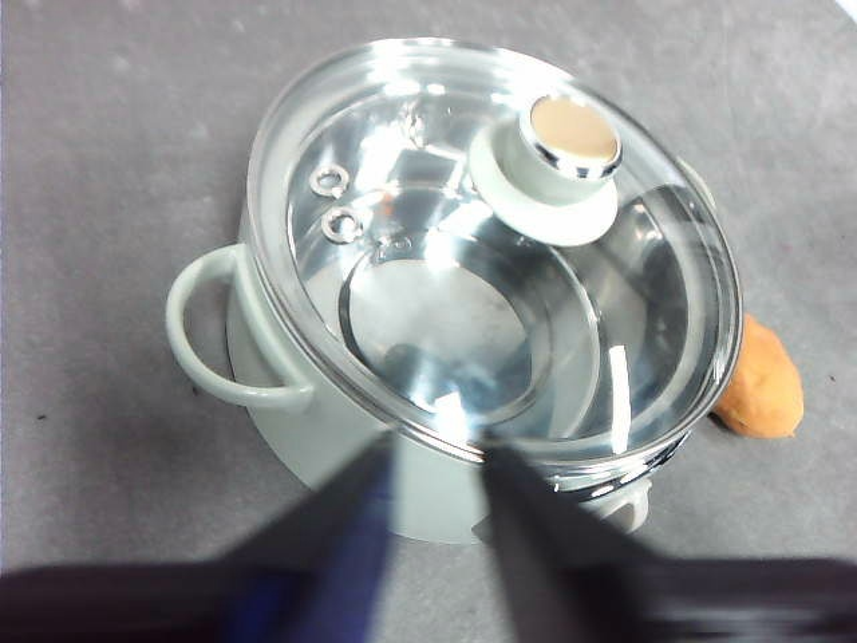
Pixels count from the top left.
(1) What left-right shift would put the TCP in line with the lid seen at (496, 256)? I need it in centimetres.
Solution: right: 3.8
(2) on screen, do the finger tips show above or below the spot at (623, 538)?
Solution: above
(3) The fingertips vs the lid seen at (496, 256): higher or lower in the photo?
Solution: lower
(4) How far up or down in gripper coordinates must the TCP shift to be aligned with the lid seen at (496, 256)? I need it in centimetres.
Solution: down: 2.9
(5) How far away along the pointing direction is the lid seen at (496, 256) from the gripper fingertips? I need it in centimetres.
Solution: 28.0
